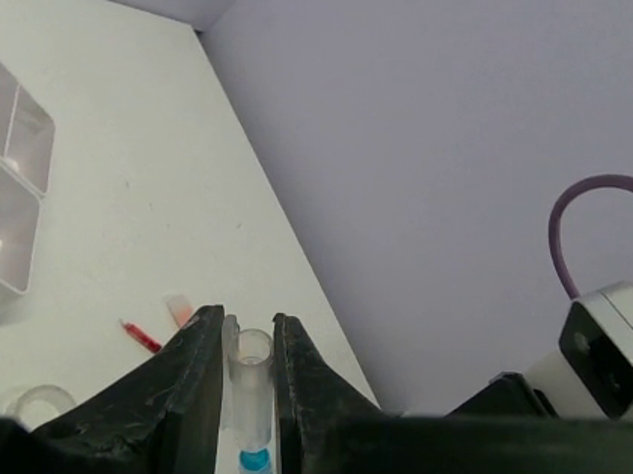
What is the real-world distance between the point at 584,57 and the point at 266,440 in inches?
28.04

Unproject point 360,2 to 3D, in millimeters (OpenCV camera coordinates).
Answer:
(62, -335, 860)

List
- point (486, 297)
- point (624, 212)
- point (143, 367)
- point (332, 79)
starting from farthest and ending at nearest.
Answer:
point (332, 79), point (486, 297), point (624, 212), point (143, 367)

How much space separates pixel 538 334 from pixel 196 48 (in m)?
0.655

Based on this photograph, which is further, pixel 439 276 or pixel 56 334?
pixel 439 276

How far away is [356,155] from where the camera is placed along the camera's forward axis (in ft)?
2.910

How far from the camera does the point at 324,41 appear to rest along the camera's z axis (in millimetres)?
894

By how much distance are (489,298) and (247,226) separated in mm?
340

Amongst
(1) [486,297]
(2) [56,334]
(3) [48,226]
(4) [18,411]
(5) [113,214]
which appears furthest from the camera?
(1) [486,297]

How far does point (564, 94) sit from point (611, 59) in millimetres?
60

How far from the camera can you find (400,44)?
0.837m

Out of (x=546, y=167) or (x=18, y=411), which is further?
(x=546, y=167)

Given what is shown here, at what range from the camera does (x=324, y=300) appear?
34.58 inches

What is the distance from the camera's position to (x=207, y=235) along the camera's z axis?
0.735 m

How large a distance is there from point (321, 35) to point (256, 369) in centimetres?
82.6

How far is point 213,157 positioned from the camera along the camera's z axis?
82.6cm

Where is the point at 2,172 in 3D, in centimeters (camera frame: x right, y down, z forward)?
(-23.7, -4.9, 43.0)

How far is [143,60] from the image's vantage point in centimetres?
80.5

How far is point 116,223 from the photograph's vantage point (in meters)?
0.624

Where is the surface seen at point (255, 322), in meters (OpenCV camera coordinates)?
(-0.076, 0.106, 0.727)

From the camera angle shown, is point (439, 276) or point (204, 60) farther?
point (204, 60)

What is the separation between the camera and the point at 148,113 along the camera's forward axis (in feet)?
2.492

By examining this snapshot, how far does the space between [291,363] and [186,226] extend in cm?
62.9
